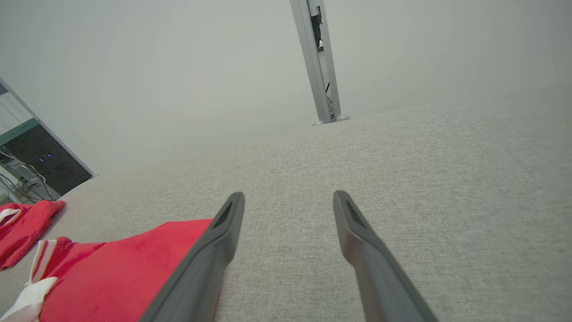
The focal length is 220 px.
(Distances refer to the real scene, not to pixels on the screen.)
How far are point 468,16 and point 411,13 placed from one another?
118 millimetres

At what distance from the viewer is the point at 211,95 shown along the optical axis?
63.3cm

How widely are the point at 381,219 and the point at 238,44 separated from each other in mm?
550

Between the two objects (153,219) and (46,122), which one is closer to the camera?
(153,219)

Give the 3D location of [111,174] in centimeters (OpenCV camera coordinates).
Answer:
(-39.1, -0.9, 49.0)

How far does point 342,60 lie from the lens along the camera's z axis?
542 millimetres

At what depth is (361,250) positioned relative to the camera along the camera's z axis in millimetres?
75

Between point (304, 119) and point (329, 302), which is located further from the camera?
point (304, 119)

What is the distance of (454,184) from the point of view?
17.8cm

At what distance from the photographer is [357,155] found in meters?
0.248

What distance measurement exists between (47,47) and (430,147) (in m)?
0.973

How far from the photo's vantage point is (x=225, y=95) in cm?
62.7

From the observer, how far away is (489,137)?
211mm

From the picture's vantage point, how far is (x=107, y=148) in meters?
0.816

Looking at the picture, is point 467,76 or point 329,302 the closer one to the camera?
point 329,302

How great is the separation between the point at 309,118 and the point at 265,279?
0.547m

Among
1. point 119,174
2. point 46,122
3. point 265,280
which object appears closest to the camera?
point 265,280

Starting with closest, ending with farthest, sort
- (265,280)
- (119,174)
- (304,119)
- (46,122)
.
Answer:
(265,280)
(119,174)
(304,119)
(46,122)

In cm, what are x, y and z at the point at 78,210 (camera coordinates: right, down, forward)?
(-35.6, 5.6, 36.9)

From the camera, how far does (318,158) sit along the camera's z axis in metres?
0.266

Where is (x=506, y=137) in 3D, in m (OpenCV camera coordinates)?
(0.215, -0.040, 0.206)

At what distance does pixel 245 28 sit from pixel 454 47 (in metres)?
0.481

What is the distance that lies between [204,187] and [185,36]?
467 millimetres
